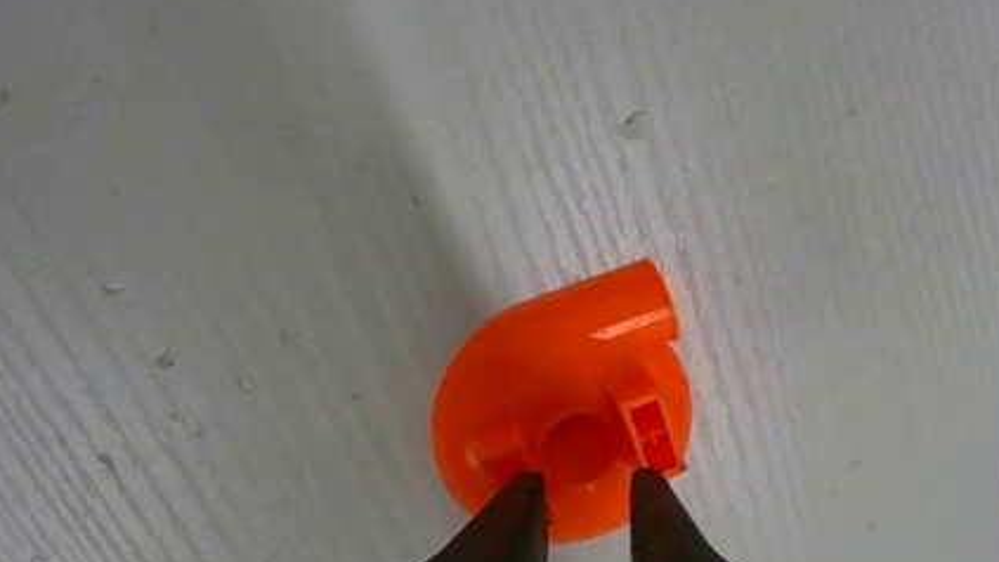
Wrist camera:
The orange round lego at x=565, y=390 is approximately 4.5 centimetres in width.
